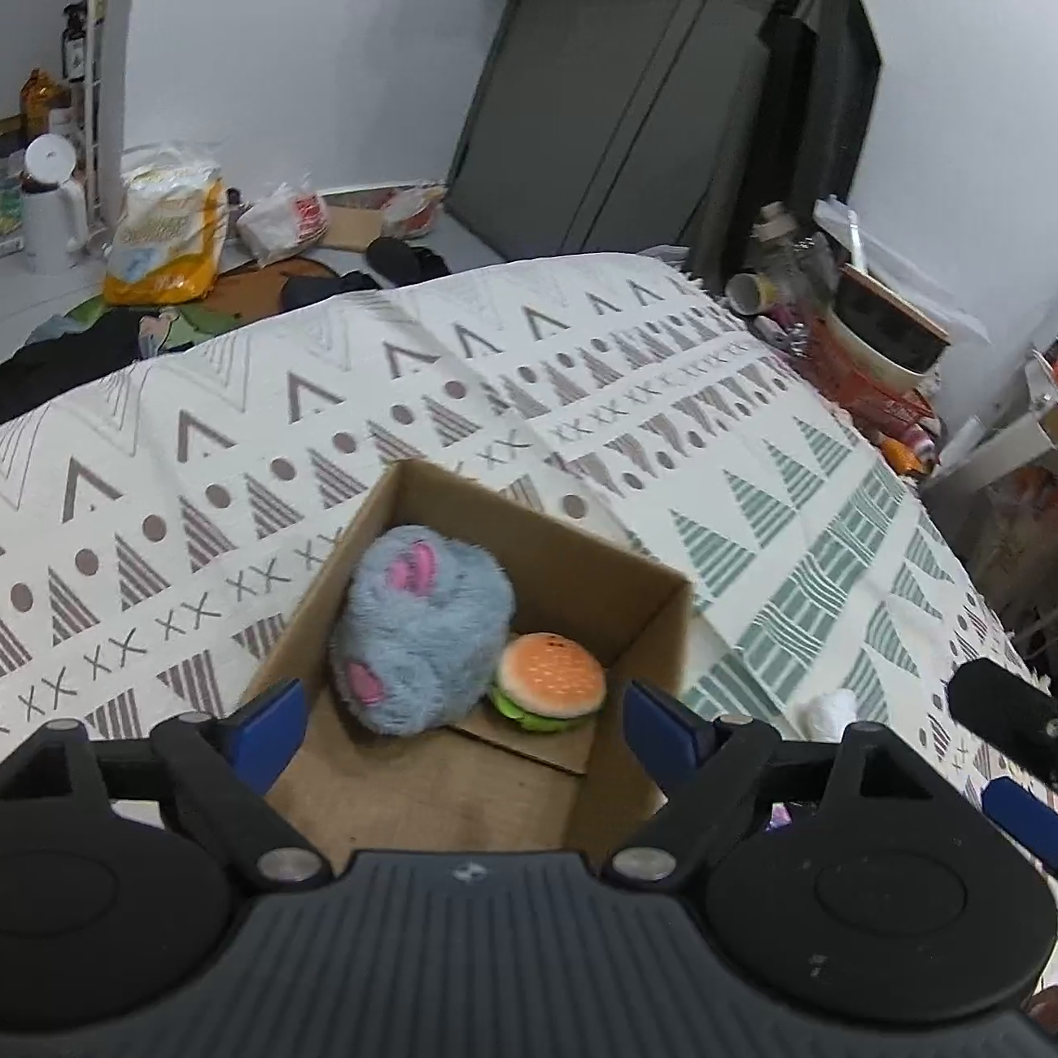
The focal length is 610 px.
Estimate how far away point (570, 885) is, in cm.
5.7
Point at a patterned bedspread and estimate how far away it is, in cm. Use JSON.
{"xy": [148, 487], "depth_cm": 32.4}
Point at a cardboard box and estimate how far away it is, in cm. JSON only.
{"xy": [644, 626], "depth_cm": 29.5}
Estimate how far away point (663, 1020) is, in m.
0.038
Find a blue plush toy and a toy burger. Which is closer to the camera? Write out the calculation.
Blue plush toy: pixel (421, 639), depth: about 25.0 cm
Toy burger: pixel (548, 679), depth: about 28.4 cm
Depths: 25.0 < 28.4
Answer: blue plush toy
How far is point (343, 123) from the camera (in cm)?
113.1
